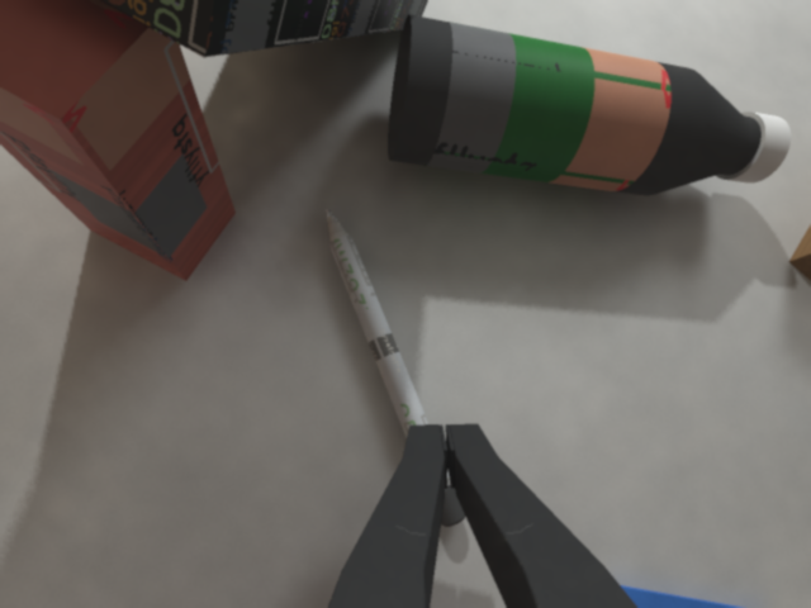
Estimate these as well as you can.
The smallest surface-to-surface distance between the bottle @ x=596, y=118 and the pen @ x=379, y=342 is 3.3 centimetres.
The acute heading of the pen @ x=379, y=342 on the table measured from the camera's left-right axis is 67°.
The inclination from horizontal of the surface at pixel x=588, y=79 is 8°.
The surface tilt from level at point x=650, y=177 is 81°.
